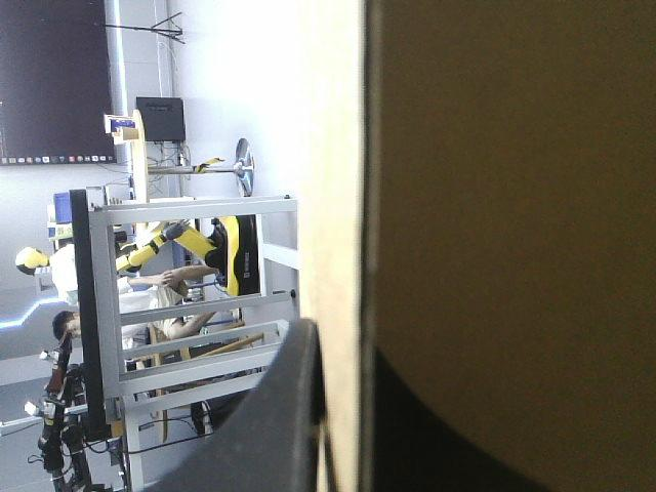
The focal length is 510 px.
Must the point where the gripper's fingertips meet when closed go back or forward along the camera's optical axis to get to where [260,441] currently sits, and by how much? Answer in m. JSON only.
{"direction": "back", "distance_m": 0.050}

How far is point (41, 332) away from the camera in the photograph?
3.880m

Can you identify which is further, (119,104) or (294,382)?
(119,104)

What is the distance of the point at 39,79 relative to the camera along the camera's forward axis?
12.573 ft

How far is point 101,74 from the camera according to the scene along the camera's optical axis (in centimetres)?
403.6

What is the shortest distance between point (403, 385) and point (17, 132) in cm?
438.9

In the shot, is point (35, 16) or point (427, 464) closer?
point (427, 464)

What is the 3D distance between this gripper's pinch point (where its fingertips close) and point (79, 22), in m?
4.538

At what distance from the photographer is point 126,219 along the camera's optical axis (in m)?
1.254

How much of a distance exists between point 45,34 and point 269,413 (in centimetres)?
453.2

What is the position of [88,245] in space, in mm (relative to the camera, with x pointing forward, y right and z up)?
(1154, -531, -56)

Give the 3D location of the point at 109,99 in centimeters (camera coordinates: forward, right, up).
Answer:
(406.8, -170.9, 96.4)

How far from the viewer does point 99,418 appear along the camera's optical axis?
46.08 inches

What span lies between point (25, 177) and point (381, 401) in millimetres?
4365

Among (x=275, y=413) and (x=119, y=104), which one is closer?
(x=275, y=413)

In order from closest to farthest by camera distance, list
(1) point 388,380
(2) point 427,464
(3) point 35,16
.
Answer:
(2) point 427,464
(1) point 388,380
(3) point 35,16

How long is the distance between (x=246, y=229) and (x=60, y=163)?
238.7cm

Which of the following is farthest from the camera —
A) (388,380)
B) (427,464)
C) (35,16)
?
(35,16)

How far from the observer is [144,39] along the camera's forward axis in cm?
415.0

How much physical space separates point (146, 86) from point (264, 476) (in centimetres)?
449.2

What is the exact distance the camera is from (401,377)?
8.8 cm

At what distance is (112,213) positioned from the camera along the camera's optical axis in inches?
48.37

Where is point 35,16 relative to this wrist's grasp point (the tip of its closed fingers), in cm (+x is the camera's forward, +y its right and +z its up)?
(368.5, -214.4, 154.9)

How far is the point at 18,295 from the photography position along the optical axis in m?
3.813

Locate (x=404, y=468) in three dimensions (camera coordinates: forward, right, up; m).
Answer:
(0.062, 0.010, -0.030)
